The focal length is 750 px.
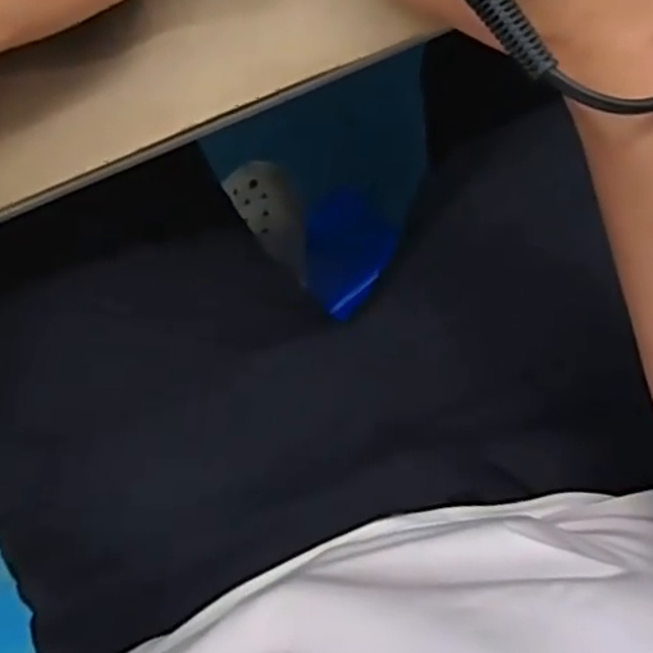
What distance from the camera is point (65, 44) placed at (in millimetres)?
259

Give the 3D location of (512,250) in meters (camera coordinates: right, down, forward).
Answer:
(0.108, -0.048, 0.431)

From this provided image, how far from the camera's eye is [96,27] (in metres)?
0.259

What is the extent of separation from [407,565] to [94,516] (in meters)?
0.169

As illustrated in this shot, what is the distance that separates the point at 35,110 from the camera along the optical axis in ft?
0.864

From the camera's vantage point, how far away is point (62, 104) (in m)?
0.265

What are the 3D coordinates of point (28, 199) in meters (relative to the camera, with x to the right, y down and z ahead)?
(-0.108, -0.050, 0.275)

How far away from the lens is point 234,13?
0.858ft

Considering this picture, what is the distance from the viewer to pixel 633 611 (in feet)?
0.986

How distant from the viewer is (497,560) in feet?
1.117

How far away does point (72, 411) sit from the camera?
0.411m

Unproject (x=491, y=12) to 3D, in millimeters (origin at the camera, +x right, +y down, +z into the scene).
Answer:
(49, -94, 205)

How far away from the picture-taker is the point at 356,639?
33.0cm
